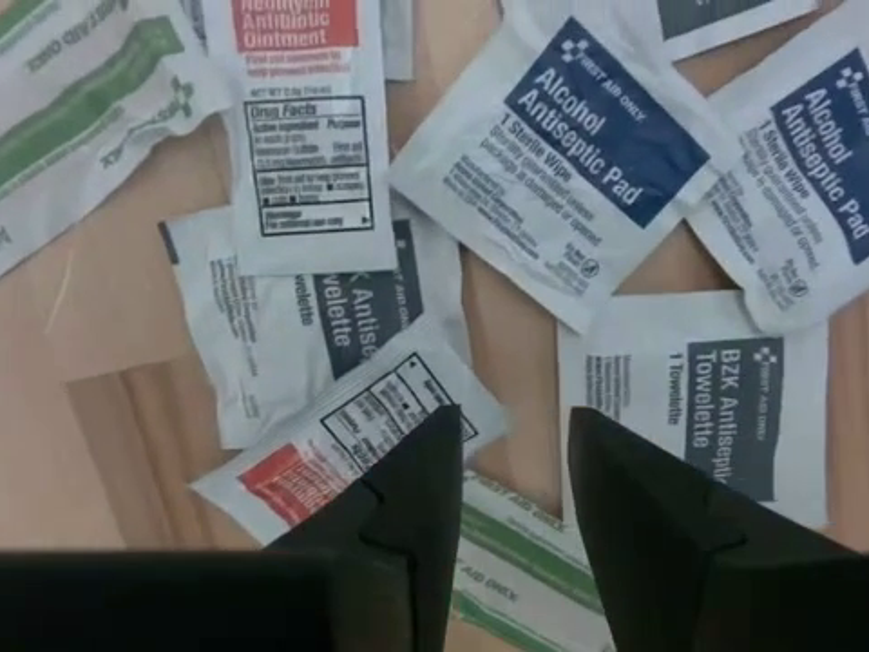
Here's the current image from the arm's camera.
Question: Suppose a straight sweep across the picture passes the towelette packet at (x=688, y=392) and then the red-and-white ointment packet at (x=355, y=441). Does it end on the right or left side?
Answer: left

Question: If I tell someone standing where the camera is to look left of the towelette packet at (x=688, y=392) to find the red-and-white ointment packet at (x=355, y=441), is that correct advice?
Answer: yes

Question: Using screen coordinates where y increases downward, is the dy needed to move a cursor from the green-white strip at (x=511, y=547) to the red-and-white ointment packet at (x=355, y=441) negative or positive?
Answer: negative

Question: Ranked by vertical place in the image, with rank 1 nearest the top edge, which of the green-white strip at (x=511, y=547) or the towelette packet at (x=688, y=392) has the higher-numbered rank?
Answer: the green-white strip

